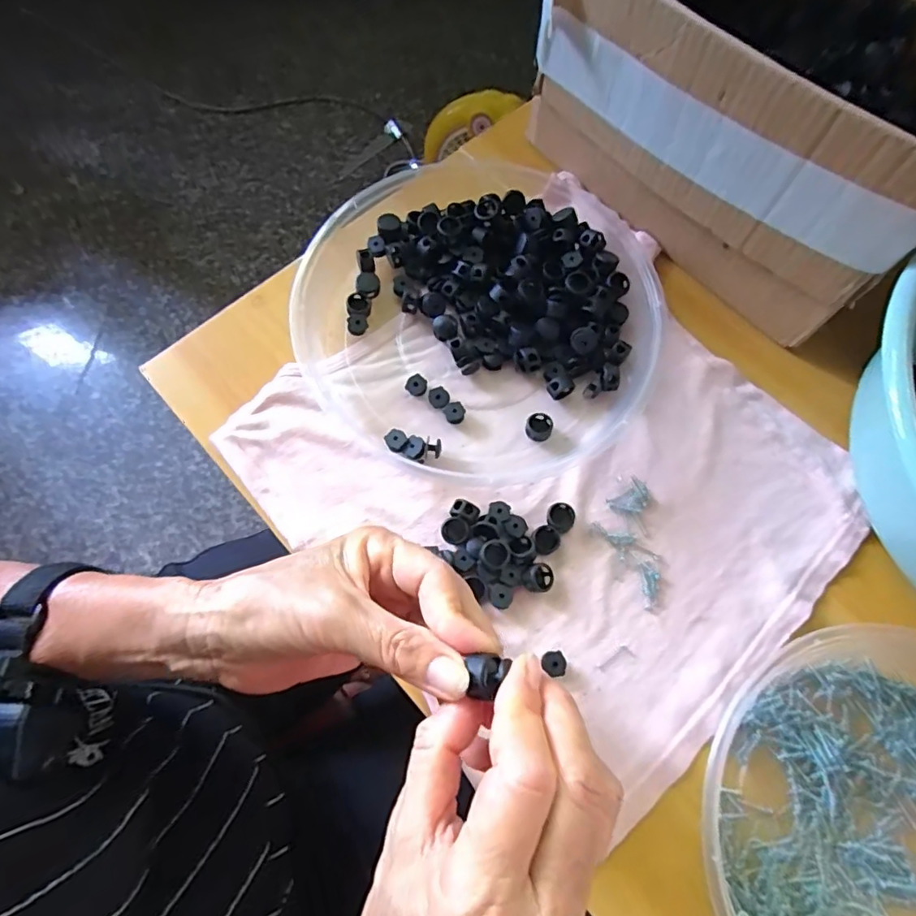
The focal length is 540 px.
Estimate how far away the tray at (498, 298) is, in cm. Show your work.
Edge pixels: (289, 317), (662, 317)
True size ≈ 25.0 cm
Size in pixels = 662 - 289 = 373 px
Distance = focal length · true size / size in pixels = 540 · 25.0 / 373 = 36.2 cm
